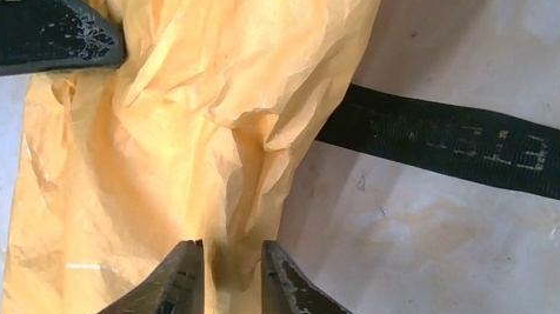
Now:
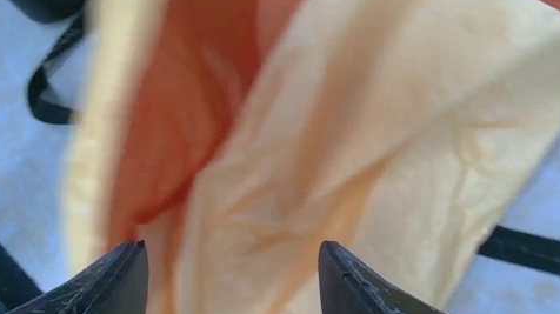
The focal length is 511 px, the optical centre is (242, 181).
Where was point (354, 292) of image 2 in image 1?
on the gripper
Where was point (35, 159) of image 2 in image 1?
out of view
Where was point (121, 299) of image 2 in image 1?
on the gripper
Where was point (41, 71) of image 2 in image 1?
out of view
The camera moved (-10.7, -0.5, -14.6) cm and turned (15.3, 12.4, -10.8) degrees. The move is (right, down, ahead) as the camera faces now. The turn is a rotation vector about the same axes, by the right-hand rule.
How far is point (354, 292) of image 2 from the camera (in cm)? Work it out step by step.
Same point in image 1: it moves with the camera, so can't triangulate
Estimated depth ≈ 10.2 cm
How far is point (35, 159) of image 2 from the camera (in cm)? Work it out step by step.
Same point in image 1: out of view, so can't triangulate
Estimated depth ≈ 45.4 cm
